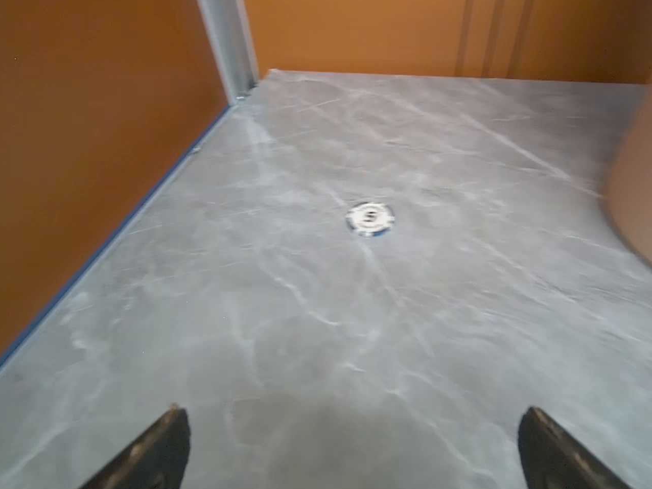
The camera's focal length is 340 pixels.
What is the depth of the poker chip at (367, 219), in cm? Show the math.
Real span ≈ 4.0 cm
Endpoints: (349, 226), (391, 212)
Span in the image = √((391 - 349)² + (226 - 212)²) = 44 px
Depth = focal length · real span / span in the image = 340 · 4.0 / 44 = 30.9 cm
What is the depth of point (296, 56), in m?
0.536
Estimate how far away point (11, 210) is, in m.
0.285
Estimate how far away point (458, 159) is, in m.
0.360
